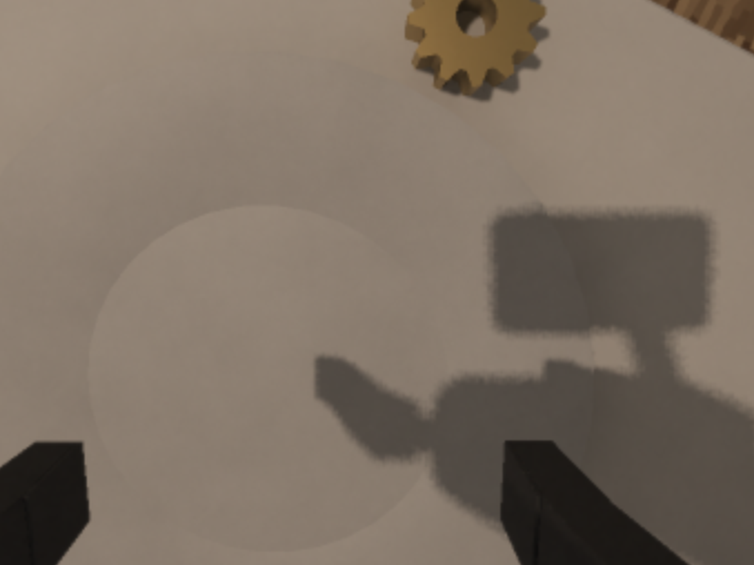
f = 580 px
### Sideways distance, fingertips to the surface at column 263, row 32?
Around 2.2 cm to the left.

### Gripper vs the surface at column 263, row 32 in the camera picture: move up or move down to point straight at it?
Up in the wrist-cam view.

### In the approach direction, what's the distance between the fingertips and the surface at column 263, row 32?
Around 13.5 cm to go.

